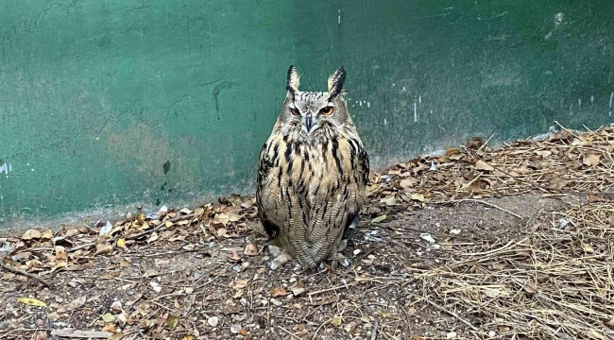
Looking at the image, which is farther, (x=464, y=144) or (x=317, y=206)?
(x=464, y=144)

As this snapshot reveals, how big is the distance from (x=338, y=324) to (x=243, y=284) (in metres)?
0.58

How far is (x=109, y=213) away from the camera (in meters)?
4.15

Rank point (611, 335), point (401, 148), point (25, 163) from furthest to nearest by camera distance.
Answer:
point (401, 148)
point (25, 163)
point (611, 335)

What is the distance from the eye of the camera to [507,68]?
463 cm

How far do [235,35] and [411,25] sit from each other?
3.80 feet

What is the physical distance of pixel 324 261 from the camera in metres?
3.65

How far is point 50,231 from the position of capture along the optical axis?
159 inches

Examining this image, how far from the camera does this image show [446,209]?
13.4 feet

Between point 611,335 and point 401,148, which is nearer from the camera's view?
point 611,335

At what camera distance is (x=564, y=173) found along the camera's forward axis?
4.42 metres

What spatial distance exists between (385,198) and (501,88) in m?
1.23

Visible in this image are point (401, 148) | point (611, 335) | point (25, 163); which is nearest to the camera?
point (611, 335)

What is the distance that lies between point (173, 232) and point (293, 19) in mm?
1498

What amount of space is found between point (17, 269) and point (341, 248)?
1.79 meters

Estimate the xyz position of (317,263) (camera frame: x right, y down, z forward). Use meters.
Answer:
(0.06, 0.51, 3.63)

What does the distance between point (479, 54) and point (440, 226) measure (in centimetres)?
133

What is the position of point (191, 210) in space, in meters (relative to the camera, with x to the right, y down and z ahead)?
(-0.75, 0.26, 4.29)

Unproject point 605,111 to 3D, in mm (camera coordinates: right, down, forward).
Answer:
(2218, -431, 4926)

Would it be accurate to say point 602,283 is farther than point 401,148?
No

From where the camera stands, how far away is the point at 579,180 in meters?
4.28

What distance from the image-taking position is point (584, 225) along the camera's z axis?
3.80 meters

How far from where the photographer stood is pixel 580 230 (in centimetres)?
376
